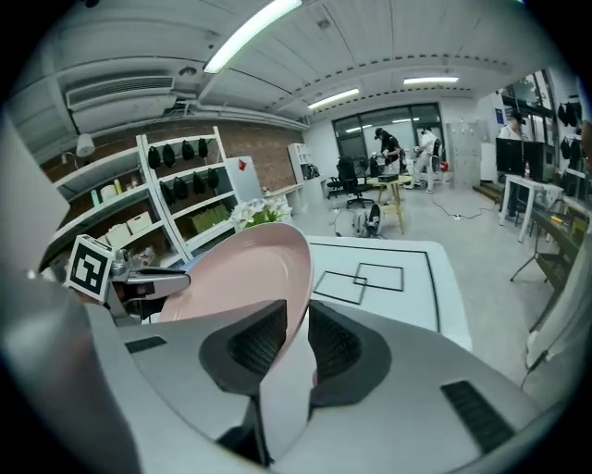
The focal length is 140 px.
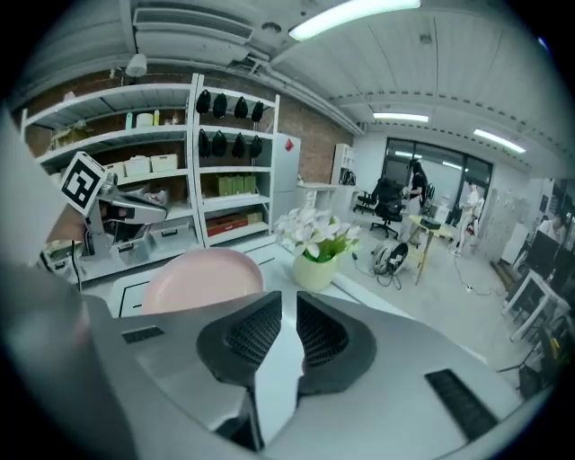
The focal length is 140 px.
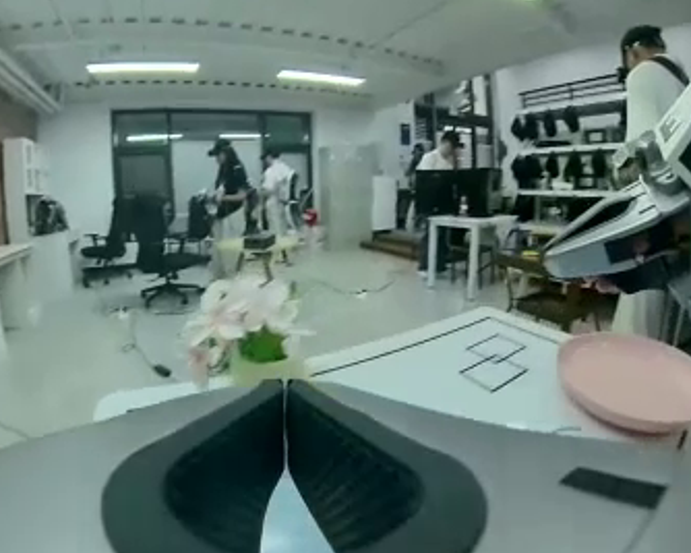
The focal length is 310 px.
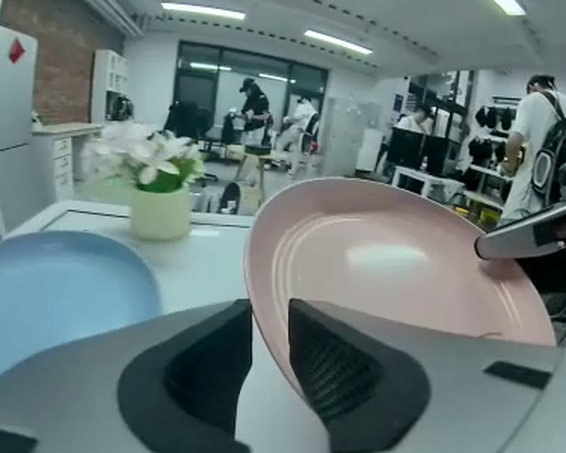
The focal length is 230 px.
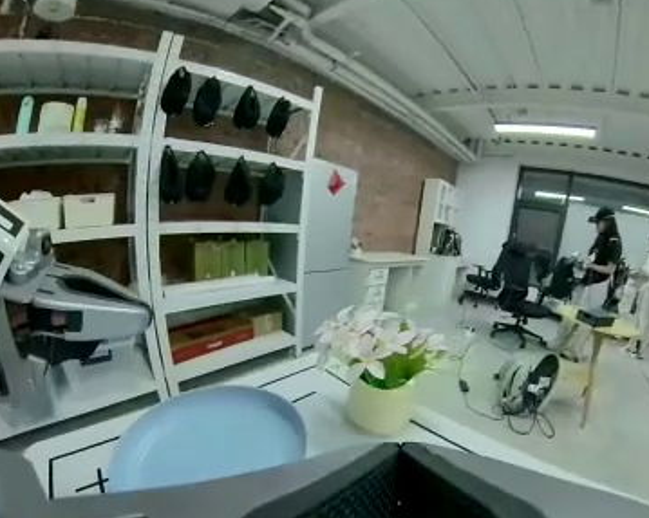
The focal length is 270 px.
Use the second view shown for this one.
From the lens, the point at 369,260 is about 6 feet away.
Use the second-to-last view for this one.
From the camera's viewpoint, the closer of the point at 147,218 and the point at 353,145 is the point at 147,218.
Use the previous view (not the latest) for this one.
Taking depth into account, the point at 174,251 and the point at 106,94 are 14 feet apart.
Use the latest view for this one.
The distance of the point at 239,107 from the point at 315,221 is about 3 feet.
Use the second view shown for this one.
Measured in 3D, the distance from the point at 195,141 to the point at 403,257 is 9 feet.
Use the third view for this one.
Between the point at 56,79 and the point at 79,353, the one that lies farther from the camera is the point at 56,79.
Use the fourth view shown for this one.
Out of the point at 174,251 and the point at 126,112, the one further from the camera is the point at 126,112.
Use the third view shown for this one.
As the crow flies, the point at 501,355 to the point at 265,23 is 12 feet.
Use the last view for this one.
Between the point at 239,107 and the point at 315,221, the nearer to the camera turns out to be the point at 239,107.
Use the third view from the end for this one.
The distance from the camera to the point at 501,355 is 2 feet.
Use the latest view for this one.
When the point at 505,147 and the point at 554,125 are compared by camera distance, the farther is the point at 505,147.
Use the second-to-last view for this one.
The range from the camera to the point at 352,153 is 17 feet.
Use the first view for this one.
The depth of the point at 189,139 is 4 feet.
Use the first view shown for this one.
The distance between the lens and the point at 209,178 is 5 feet.
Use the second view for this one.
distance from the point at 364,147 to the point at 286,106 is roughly 11 feet
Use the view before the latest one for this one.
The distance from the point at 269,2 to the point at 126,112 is 10 feet.
